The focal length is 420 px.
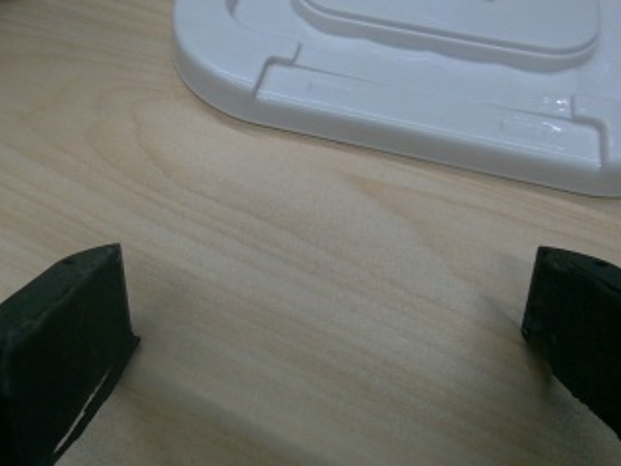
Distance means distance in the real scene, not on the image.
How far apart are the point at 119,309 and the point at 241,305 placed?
0.030 meters

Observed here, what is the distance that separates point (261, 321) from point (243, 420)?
22 mm

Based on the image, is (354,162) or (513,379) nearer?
(513,379)

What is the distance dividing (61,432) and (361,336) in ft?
0.202

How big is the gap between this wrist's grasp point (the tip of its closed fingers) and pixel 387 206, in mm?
22

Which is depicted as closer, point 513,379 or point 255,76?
point 513,379

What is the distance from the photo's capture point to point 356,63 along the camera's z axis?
0.418 ft

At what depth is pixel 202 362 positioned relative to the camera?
0.093 m

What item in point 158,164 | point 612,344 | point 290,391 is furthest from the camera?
point 158,164

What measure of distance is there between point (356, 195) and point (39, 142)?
0.094 meters

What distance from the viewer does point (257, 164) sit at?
0.392 feet

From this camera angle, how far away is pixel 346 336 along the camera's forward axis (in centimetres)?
9.8

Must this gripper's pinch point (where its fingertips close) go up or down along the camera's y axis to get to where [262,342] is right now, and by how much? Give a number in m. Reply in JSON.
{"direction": "down", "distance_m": 0.019}

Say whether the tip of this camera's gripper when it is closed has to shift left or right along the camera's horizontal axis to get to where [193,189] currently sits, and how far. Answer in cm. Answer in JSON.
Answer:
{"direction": "left", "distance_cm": 3.5}

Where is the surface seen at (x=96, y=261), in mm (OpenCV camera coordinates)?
(-37, 5, 71)

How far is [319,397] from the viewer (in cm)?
9.1

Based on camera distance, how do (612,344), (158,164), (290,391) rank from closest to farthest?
(612,344) → (290,391) → (158,164)

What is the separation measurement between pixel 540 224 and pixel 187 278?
3.64 inches

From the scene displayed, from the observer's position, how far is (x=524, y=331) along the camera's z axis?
3.88 inches

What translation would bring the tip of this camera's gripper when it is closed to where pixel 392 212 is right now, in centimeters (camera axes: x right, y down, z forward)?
(1.9, -1.2, 0.1)

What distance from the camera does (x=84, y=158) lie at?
0.387ft

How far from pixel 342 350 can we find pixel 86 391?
0.172 feet

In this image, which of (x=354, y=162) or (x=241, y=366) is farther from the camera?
(x=354, y=162)

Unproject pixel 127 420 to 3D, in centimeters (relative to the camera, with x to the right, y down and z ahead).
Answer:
(-3.9, 4.0, 8.7)

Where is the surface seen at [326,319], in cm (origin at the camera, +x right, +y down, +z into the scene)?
(0.4, 2.0, 9.9)

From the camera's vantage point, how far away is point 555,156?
0.113 m

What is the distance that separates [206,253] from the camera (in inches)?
4.16
